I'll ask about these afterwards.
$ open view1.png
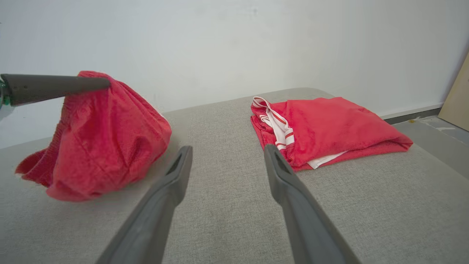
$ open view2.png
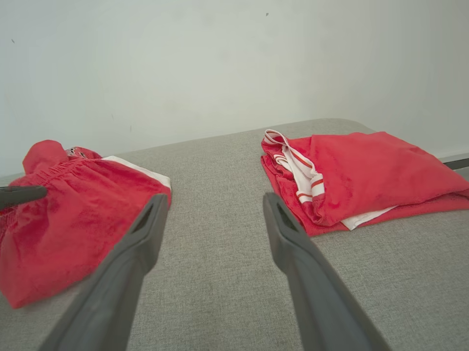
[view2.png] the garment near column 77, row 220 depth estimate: 212 millimetres.
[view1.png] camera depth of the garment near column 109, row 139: 195 millimetres.
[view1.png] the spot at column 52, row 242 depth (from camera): 200 millimetres.
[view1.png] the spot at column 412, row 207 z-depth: 182 millimetres.
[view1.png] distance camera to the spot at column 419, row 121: 815 millimetres.
